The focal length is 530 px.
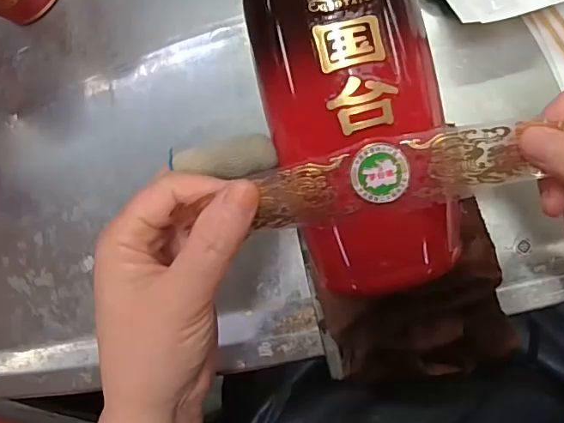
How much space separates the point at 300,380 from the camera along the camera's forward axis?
0.381 m

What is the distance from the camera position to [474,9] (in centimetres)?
29.0

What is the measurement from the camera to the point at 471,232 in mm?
270

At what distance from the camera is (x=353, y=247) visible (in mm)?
231

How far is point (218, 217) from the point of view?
8.56 inches

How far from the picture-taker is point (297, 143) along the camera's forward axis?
0.238 metres

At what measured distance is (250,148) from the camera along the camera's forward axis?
24.7 cm

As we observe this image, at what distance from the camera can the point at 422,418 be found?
0.299 metres
